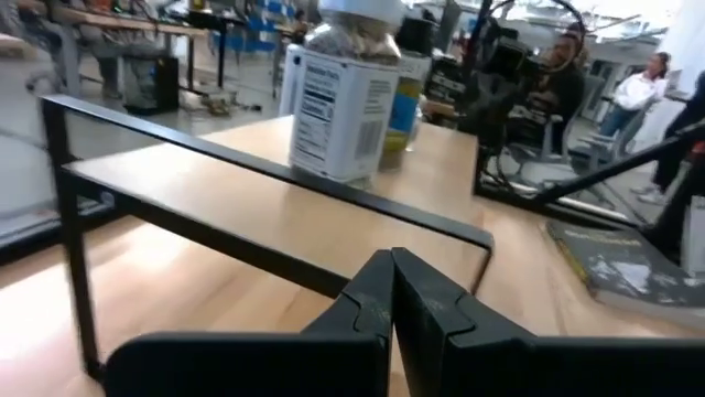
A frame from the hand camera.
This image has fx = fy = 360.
> What distance is pixel (186,100) from the camera at (m)? Round it.
It's 3.9 metres away.
> Checking: how far is pixel (155,111) from my camera right now (m)? Round it.
It's 3.5 metres away.
> Compute the depth of pixel (133,72) in camera coordinates. Answer in m. Round it.
Roughly 3.3 metres.
> Say whether pixel (170,61) is located less than 6.8 metres from the camera that shot this. Return a boolean.
True
> Seen from the camera, which is farther off, pixel (158,25) or pixel (572,214)?
Farther: pixel (158,25)
